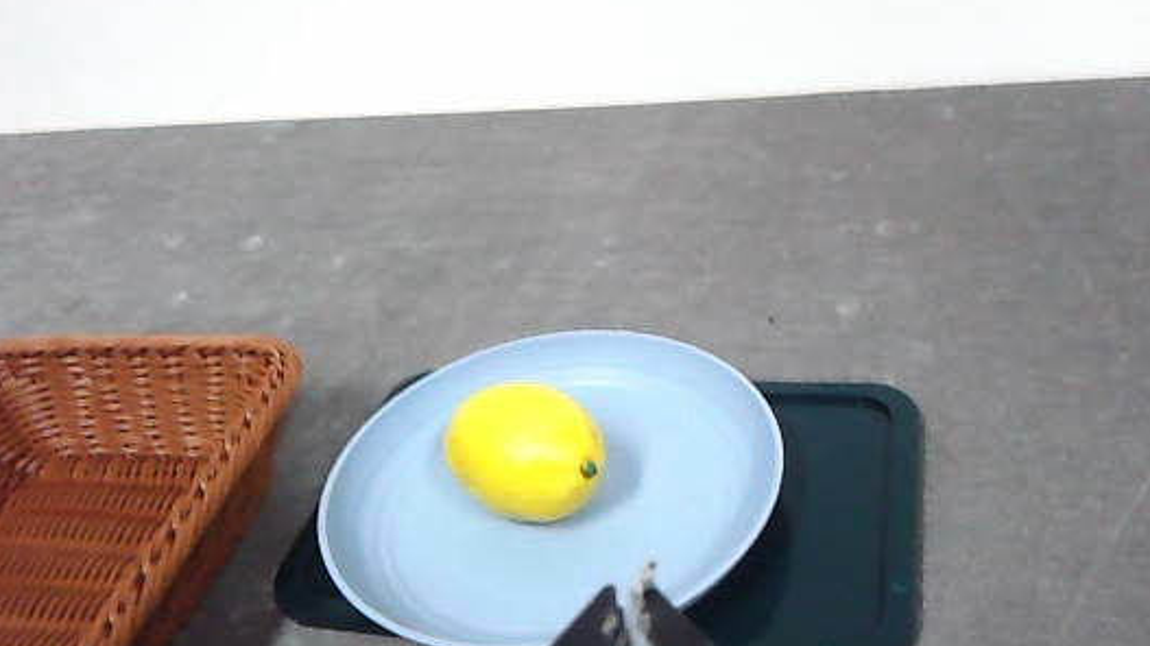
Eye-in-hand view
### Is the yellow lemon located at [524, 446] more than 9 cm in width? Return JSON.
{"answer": false}

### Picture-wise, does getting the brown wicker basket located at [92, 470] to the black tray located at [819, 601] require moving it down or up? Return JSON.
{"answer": "down"}

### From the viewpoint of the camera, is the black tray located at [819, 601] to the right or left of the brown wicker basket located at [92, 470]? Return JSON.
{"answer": "right"}

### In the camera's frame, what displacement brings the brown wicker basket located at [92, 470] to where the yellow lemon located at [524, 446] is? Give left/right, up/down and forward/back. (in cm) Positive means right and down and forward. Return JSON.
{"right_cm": 22.4, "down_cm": -1.4, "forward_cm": -10.0}

